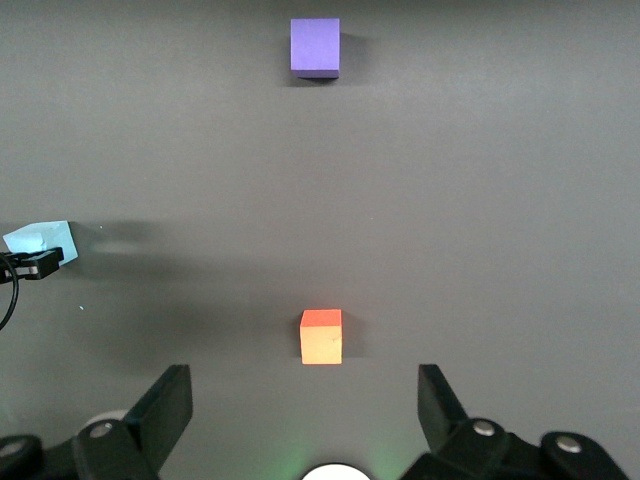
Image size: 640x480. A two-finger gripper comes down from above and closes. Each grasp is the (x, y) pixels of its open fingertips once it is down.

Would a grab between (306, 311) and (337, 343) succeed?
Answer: No

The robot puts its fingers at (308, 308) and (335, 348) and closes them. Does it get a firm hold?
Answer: No

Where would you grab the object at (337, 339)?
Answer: [[296, 335], [347, 335]]

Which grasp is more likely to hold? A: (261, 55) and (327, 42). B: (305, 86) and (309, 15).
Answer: B

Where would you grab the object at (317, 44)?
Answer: [[287, 51], [347, 51]]

